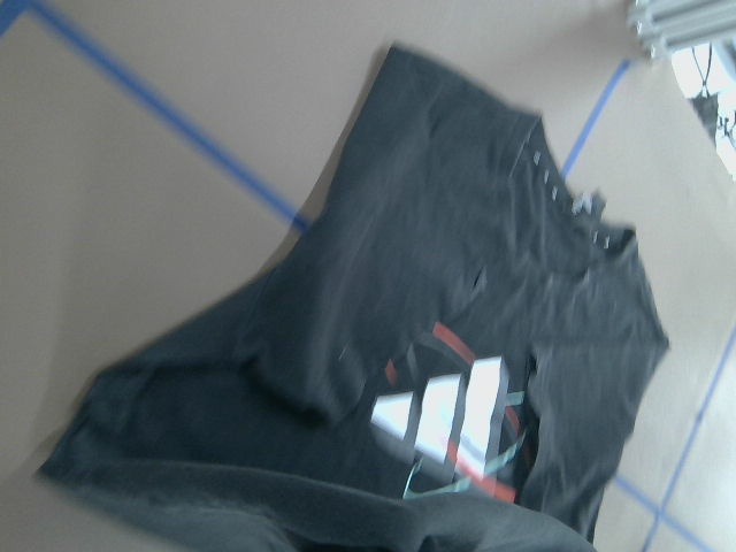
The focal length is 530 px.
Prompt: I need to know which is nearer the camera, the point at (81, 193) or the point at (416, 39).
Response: the point at (81, 193)

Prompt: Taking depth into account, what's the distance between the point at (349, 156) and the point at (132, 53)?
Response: 15.3 cm

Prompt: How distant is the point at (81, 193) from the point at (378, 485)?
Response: 29.9 cm

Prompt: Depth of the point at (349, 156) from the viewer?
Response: 39.3 cm

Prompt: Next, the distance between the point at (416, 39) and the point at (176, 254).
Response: 24.8 cm

